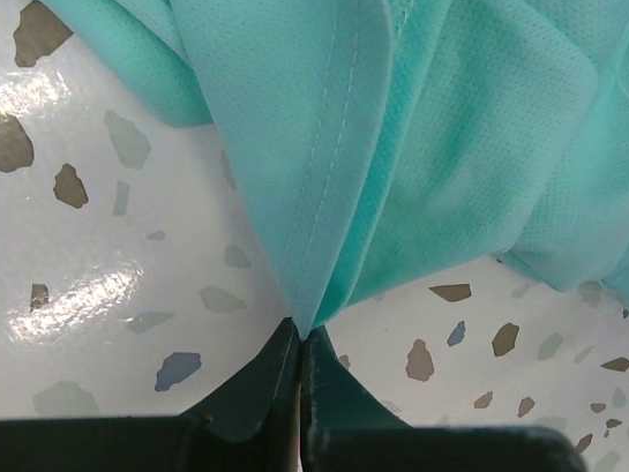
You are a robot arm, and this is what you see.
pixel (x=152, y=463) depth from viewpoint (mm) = 31
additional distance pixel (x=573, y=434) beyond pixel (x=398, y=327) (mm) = 44
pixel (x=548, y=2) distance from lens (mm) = 104
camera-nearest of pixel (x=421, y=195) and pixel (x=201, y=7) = pixel (x=201, y=7)
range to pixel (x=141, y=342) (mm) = 151
